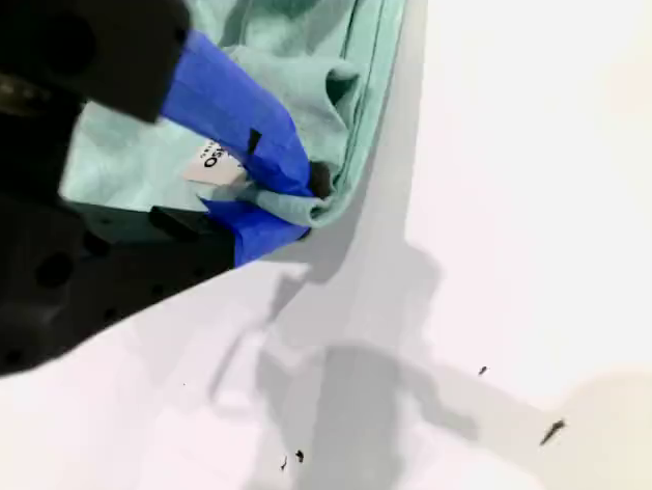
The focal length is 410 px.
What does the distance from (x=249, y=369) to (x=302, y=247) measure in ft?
0.170

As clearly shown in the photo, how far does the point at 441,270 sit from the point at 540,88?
4.6 centimetres

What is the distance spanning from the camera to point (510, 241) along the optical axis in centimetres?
9.2

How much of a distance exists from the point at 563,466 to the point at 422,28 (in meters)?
0.108

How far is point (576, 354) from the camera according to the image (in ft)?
0.275

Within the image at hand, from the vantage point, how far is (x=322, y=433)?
0.416 feet

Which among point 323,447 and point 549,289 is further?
point 323,447

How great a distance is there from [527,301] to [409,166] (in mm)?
43

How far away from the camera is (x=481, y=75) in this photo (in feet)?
0.312

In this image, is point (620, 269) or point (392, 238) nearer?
point (620, 269)

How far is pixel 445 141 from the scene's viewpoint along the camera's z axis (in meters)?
0.100

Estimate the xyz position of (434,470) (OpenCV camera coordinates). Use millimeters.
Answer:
(28, 59, 104)

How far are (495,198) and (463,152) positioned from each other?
0.045ft

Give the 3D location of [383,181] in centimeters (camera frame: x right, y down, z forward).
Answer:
(1.5, -1.7, 11.1)

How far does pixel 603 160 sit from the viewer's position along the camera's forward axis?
0.265 feet

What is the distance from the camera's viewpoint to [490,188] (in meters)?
0.094

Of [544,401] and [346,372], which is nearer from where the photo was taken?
[544,401]

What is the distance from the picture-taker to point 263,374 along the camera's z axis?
14.3 cm

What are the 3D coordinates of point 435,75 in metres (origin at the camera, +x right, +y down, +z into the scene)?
(0.027, -0.042, 0.102)

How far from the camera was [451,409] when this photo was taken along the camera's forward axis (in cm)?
10.1
